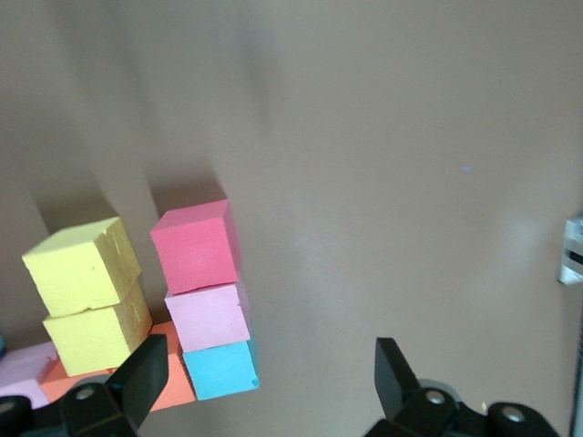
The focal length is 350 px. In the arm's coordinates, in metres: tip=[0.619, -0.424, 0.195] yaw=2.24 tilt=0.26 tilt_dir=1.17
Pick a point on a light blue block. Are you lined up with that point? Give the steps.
Light blue block: pixel (220, 369)
Spot straight below the gripper: (258, 223)
Error right in the image ≈ -0.044 m
Error up in the image ≈ -0.121 m
Image right, in the arm's axes = (cos(yaw), sin(yaw)) = (cos(2.24), sin(2.24)) = (-0.620, 0.784)
Image up, in the arm's axes = (-sin(yaw), cos(yaw)) = (-0.784, -0.620)
Move = error right × image right + error up × image up = -0.044 × (-0.620, 0.784) + (-0.121) × (-0.784, -0.620) = (0.122, 0.041) m
Goal = tip + move = (0.619, -0.424) + (0.122, 0.041) = (0.741, -0.383) m
Length of the move = √(0.122² + 0.041²) = 0.129 m
Lined up (within 0.02 m)? 0.129 ≥ 0.02, so no
